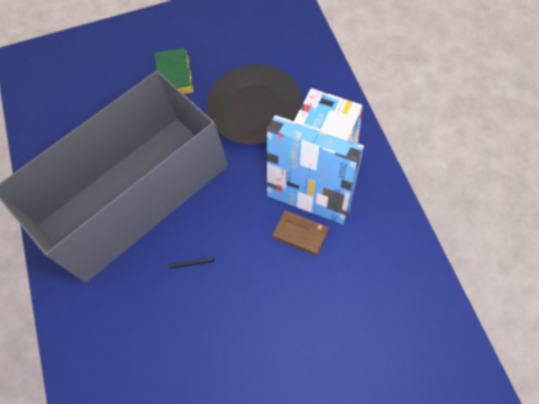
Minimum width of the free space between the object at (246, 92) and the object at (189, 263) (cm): 23
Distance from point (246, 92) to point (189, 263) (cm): 38
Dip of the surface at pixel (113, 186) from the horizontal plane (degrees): 0
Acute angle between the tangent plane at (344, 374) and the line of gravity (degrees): 90
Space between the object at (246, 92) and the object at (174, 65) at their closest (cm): 4
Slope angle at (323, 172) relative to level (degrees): 78
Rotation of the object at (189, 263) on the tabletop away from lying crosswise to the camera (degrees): 7
